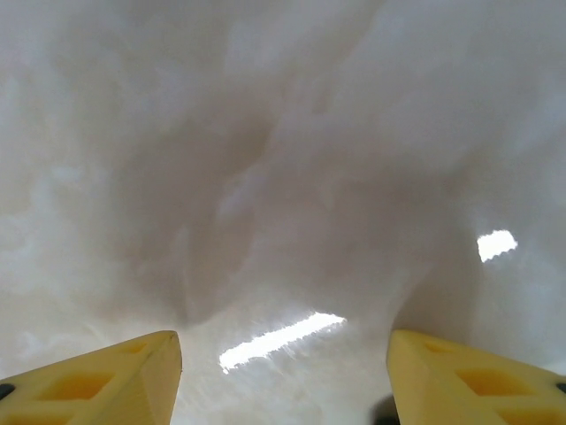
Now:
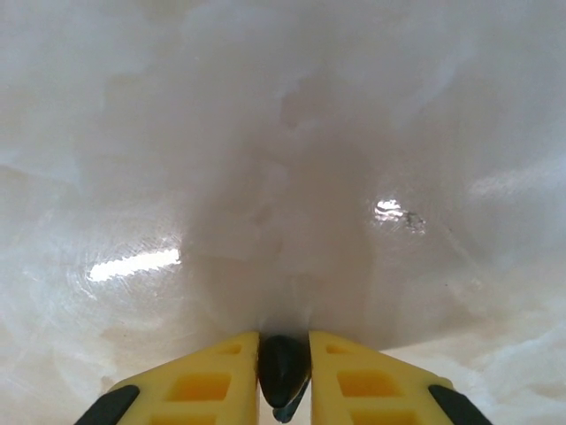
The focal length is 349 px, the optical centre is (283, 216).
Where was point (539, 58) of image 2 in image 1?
[464, 263]
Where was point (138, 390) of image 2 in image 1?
on the gripper
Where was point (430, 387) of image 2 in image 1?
on the gripper
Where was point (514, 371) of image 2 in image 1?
out of view
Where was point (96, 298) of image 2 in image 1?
out of view
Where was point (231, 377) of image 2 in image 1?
on the gripper
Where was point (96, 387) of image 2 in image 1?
out of view
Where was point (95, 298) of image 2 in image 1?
out of view
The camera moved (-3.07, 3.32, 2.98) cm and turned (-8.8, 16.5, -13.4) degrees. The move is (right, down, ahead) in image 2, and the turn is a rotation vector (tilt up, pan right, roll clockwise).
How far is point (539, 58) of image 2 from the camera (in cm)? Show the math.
In image 1: (464, 263)
Lens distortion: small
Without the rotation = (464, 263) rotated by (8.8, -16.5, 13.4) degrees = (341, 233)
Disparity in x = 341 - 539 = -198 px
Pixels from centre = 341 - 283 = 58 px
Depth = (focal length * move right - pixels from centre * move ahead) / disparity = (349 * (-3.07) - 58 * 2.98) / (-198) = (-1071.43 - 172.84) / (-198) = -1244.27 / (-198) = 6.3 cm
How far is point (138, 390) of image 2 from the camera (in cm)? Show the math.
In image 1: it moves with the camera, so can't triangulate
Estimated depth ≈ 6.3 cm
